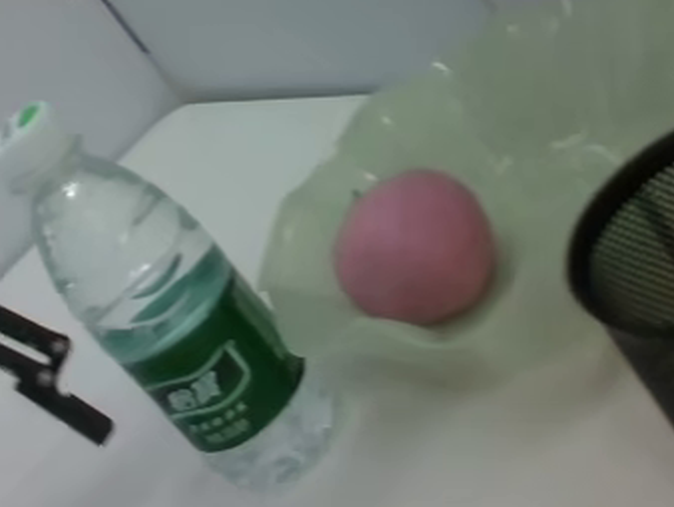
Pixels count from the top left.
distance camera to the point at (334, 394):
51.6 centimeters.
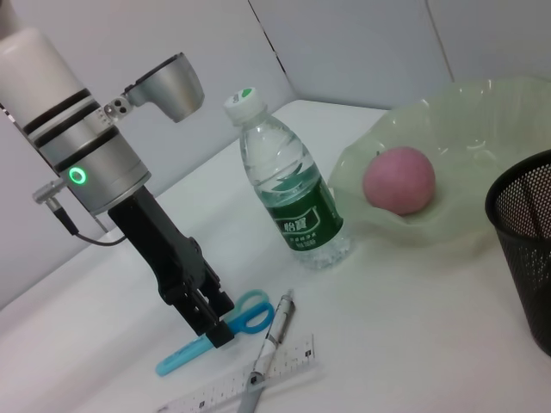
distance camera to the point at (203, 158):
89.9 centimeters.
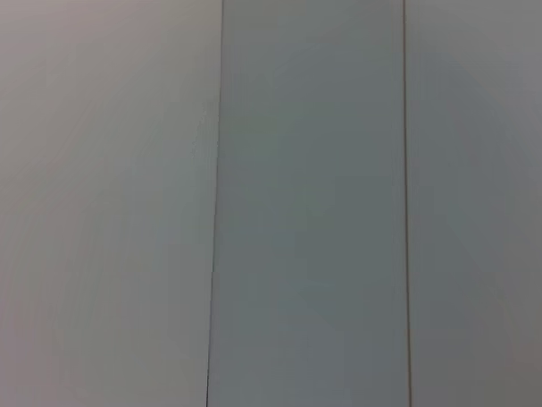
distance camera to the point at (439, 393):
45.2 centimeters.
